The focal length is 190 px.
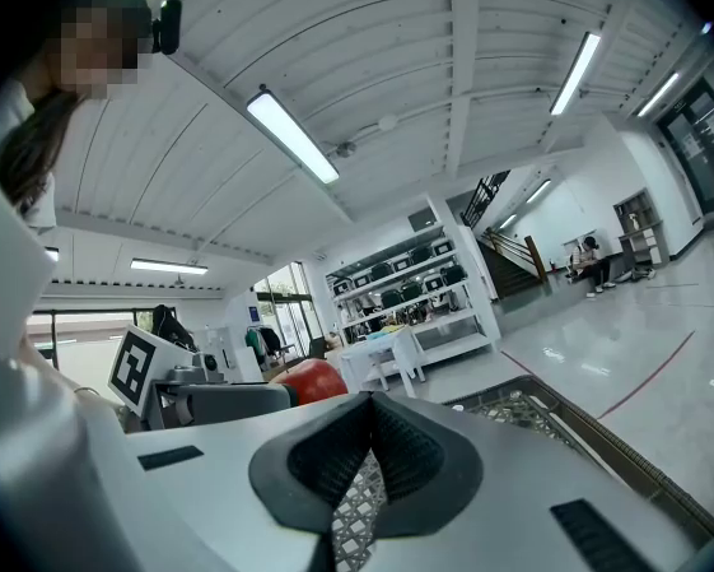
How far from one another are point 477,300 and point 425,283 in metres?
0.88

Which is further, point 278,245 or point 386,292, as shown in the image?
point 278,245

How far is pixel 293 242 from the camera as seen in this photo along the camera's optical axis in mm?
3872

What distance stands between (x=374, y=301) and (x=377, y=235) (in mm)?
3027

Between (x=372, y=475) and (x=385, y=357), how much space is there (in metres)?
3.36

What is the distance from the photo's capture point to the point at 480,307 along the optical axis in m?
2.58

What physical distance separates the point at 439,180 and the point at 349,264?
2202 millimetres

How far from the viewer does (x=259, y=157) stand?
71.84 inches

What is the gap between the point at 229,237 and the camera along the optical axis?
2.94 metres

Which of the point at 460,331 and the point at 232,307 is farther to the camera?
the point at 232,307

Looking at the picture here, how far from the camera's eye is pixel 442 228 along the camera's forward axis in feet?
8.89

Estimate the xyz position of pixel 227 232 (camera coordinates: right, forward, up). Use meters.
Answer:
(-2.099, 2.785, 0.878)

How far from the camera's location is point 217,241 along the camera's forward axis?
2874 millimetres

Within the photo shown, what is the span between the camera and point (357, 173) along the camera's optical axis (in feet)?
8.60

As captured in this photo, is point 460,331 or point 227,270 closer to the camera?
point 460,331

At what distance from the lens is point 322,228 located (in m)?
3.74

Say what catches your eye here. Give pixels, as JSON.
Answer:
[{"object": "apple", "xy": [312, 380]}]

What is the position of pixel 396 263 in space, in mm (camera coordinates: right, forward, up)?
(571, 2754, 337)
